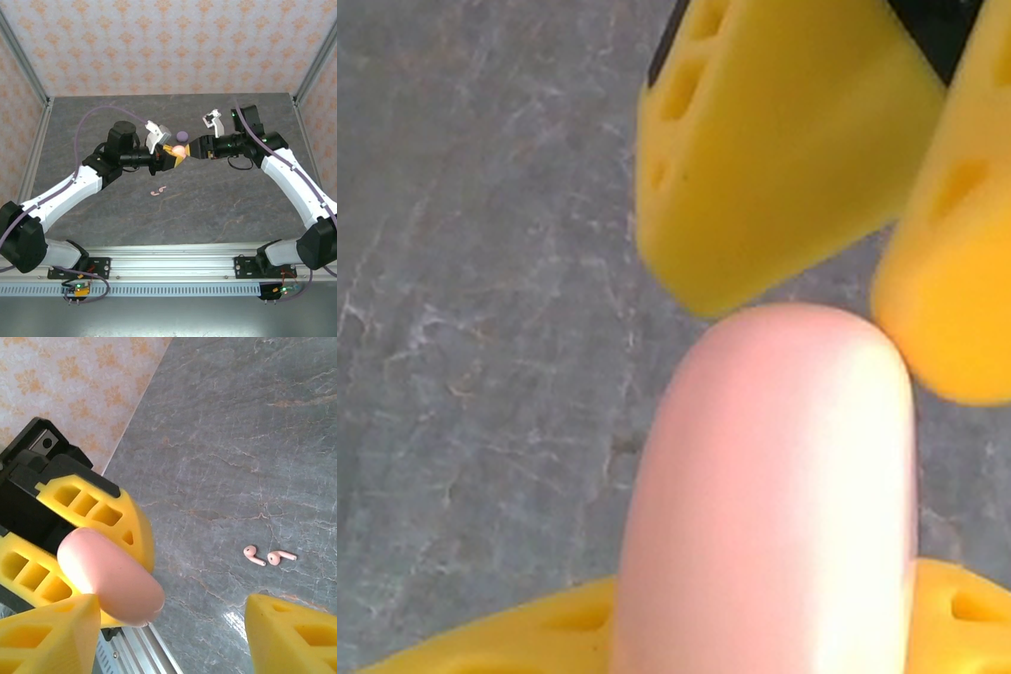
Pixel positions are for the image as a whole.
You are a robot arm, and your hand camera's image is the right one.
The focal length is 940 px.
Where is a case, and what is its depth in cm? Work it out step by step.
Position in the image: (769, 534)
Edges: (621, 563), (910, 586)
Apparent span = √((910 - 621)² + (586 - 563)²) = 290 px
True span ≈ 2.0 cm
Depth = focal length × true span / apparent span = 940 × 2.0 / 290 = 6.5 cm
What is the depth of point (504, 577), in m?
0.341
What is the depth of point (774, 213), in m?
0.137
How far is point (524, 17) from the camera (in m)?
0.577
